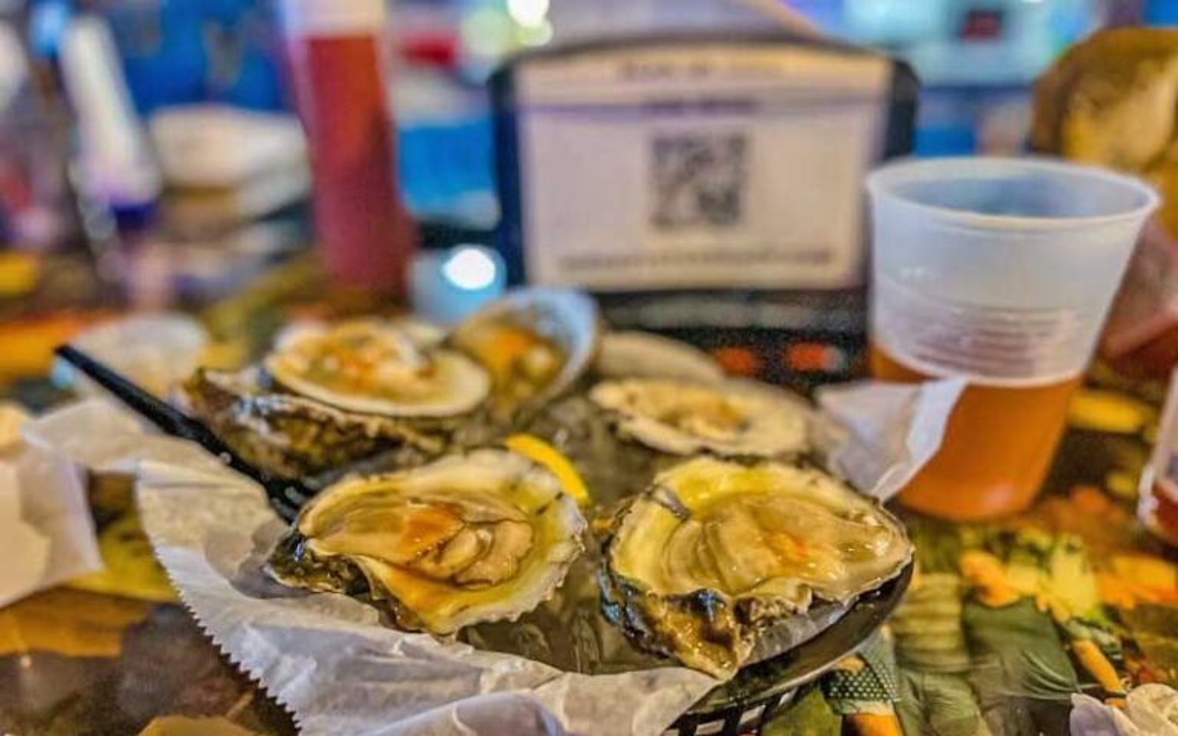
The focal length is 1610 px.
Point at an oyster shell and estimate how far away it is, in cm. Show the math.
Location: (439, 542)
Edges: (270, 557), (583, 529)
Span in pixels = √((583 - 270)² + (557 - 529)²) = 314 px
Actual span ≈ 8.6 cm
Depth = focal length × actual span / span in pixels = 1610 × 8.6 / 314 = 44.1 cm
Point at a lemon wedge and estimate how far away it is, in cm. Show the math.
Location: (551, 463)
Edges: (513, 434), (589, 497)
Span in pixels = √((589 - 513)² + (497 - 434)²) = 99 px
Actual span ≈ 3.1 cm
Depth = focal length × actual span / span in pixels = 1610 × 3.1 / 99 = 50.4 cm
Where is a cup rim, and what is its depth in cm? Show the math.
Location: (1005, 163)
Edges: (867, 178), (1158, 200)
Span in pixels = √((1158 - 867)² + (200 - 178)²) = 292 px
Actual span ≈ 9.7 cm
Depth = focal length × actual span / span in pixels = 1610 × 9.7 / 292 = 53.5 cm
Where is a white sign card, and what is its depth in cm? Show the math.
Location: (697, 166)
Edges: (522, 175), (878, 154)
Span in pixels = √((878 - 522)² + (175 - 154)²) = 357 px
Actual span ≈ 13.8 cm
Depth = focal length × actual span / span in pixels = 1610 × 13.8 / 357 = 62.2 cm
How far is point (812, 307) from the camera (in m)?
0.642
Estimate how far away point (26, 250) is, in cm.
78.6
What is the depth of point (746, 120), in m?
0.614
